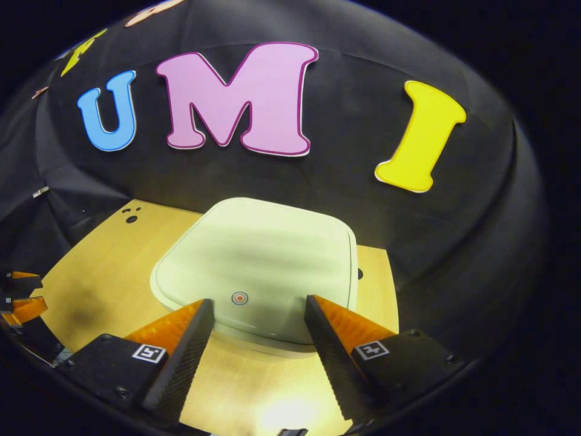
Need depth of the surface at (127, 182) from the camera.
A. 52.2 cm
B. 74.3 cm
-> A. 52.2 cm
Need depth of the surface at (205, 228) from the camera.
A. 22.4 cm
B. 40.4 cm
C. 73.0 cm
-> A. 22.4 cm
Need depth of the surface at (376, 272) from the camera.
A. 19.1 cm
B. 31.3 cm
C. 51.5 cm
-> C. 51.5 cm
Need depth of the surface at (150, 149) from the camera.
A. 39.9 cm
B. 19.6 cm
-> A. 39.9 cm
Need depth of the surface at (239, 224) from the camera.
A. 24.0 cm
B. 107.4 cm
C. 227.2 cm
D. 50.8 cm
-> A. 24.0 cm
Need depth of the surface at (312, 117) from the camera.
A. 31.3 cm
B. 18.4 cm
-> A. 31.3 cm
